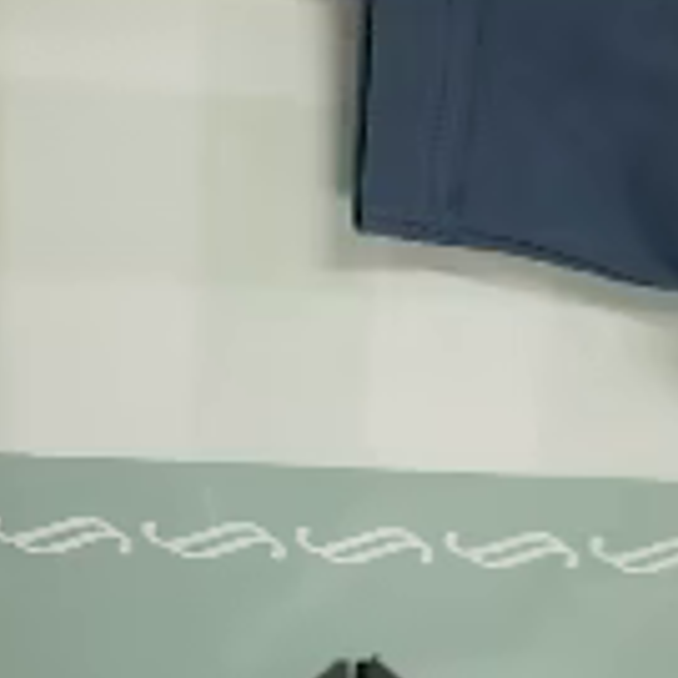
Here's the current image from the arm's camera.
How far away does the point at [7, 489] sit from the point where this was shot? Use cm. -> The camera is 27.3 centimeters from the point at [7, 489].
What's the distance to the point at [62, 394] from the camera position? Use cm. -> Looks like 26.9 centimeters.
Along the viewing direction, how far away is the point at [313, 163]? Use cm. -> I'd say 26.4 centimeters.
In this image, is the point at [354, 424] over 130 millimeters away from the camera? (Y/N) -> Y
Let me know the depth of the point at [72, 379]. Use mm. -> Looks like 269 millimeters.
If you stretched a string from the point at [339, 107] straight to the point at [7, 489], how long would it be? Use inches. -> Estimated: 4.6 inches.
